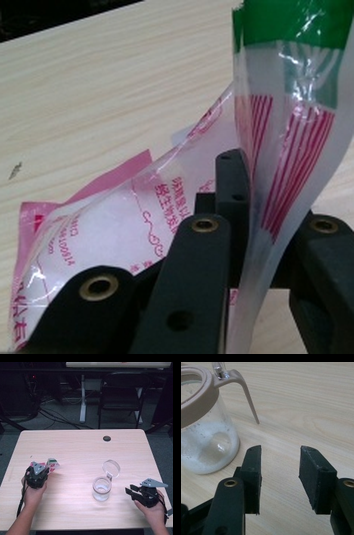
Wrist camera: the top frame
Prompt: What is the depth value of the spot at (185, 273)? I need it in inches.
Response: 2.4 in

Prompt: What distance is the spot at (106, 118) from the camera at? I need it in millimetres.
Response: 267 mm

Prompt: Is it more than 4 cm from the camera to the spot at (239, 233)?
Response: yes

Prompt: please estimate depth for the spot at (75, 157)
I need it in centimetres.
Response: 24.7 cm

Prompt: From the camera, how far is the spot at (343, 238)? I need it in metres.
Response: 0.067 m

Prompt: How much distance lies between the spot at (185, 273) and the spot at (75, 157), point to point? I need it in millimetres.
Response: 204 mm

